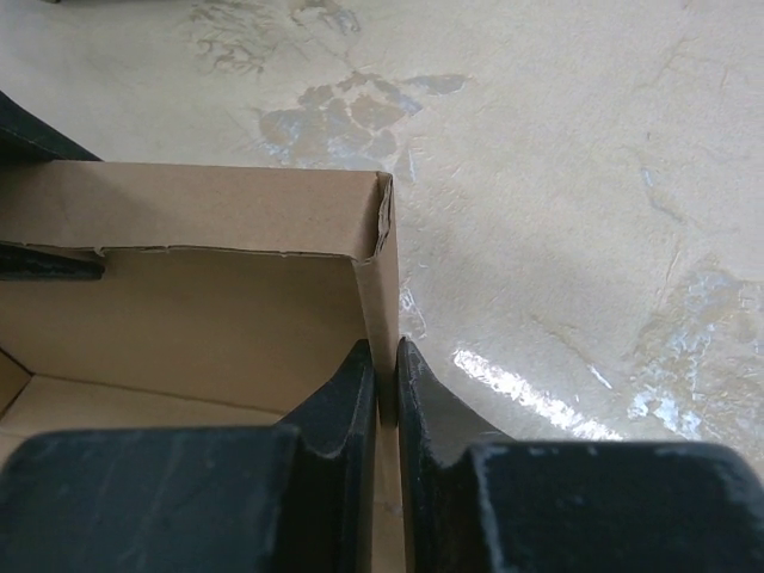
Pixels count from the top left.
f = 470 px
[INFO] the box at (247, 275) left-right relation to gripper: Left.
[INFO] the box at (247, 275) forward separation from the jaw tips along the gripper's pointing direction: 1.0 centimetres.
